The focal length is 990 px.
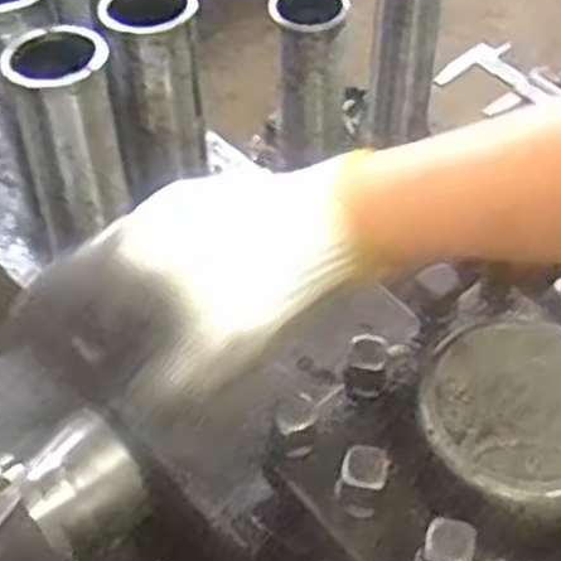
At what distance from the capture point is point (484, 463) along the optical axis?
1.234 feet

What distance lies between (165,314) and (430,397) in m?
0.110

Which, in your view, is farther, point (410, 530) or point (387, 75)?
point (387, 75)

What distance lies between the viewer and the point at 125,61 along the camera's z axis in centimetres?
51.7

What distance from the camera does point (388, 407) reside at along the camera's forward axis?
0.431 metres

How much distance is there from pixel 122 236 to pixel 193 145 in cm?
18.5

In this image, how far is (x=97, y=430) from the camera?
0.469 metres

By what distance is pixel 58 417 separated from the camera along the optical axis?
63.6 centimetres

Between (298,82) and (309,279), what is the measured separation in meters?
0.276

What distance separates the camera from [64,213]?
54.7 cm

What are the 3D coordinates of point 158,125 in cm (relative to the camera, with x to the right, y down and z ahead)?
(-6.9, -8.8, 56.0)

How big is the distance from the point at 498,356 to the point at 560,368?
0.083 ft

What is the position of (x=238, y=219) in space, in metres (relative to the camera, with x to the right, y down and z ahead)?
(-0.017, -0.025, 0.410)

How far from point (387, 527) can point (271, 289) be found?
10.6 centimetres

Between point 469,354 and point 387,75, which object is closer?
point 469,354

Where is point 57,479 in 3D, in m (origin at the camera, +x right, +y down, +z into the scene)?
(-0.095, 0.084, 0.451)

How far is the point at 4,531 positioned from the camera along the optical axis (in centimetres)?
42.3

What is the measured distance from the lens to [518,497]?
37.0 cm

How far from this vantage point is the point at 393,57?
699 millimetres

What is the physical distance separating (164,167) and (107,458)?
0.184 m
